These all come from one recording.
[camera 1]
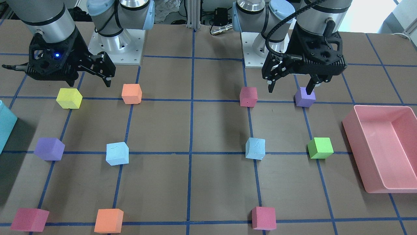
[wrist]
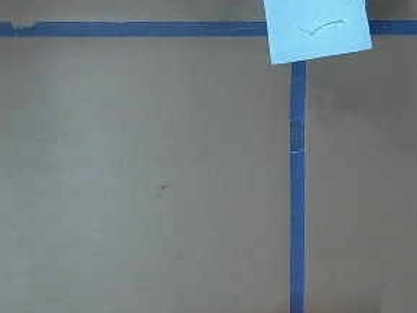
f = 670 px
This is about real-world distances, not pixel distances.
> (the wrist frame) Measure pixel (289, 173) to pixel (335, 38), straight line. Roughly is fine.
12 cm.
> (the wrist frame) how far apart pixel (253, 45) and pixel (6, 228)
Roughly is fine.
22 cm.
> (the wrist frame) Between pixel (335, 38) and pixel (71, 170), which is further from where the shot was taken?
Pixel (71, 170).
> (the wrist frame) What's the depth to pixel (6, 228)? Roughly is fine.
49 cm.
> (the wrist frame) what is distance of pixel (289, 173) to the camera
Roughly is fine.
46 cm.
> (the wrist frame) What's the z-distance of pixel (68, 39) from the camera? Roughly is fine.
46 cm.
